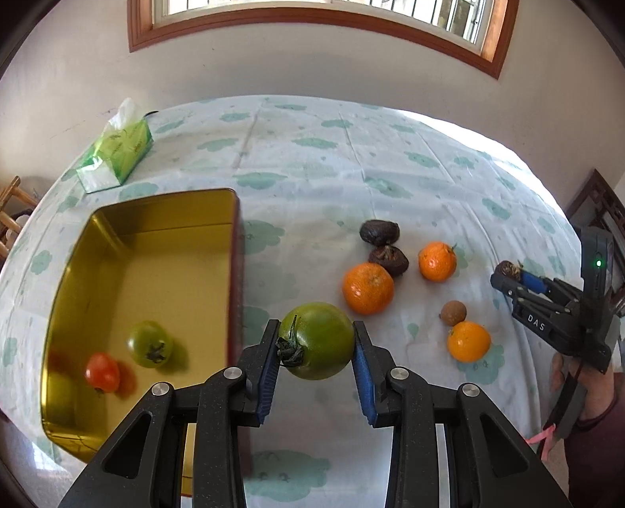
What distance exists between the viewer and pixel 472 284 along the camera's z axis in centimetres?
22.5

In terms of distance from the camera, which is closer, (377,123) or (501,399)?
(501,399)

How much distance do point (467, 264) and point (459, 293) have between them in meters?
0.047

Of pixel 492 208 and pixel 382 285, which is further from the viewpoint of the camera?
pixel 492 208

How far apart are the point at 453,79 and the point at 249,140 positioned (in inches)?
36.75

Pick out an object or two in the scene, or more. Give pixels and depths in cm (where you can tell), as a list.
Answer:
- tablecloth (314,161): 32.7 cm
- green tomato (317,341): 9.5 cm
- gold toffee tin (155,217): 21.3 cm
- red tomato (102,372)
- small brown fruit (453,313): 18.2 cm

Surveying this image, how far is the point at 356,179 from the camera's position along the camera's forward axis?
1.015 feet

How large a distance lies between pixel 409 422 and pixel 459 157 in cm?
52.6

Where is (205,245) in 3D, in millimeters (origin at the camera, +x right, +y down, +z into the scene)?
(-105, -9, 223)

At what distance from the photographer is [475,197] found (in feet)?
1.079

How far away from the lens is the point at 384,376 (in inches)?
2.86

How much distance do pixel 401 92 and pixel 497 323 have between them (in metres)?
0.926

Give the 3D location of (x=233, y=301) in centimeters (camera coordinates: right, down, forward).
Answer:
(-5.2, 3.1, 15.3)

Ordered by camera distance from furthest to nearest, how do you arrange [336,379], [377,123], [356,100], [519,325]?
[356,100] → [377,123] → [519,325] → [336,379]

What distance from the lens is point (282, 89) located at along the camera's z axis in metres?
0.762

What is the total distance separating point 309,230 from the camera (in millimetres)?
248

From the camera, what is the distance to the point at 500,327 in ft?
0.638

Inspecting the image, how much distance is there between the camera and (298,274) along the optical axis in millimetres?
216
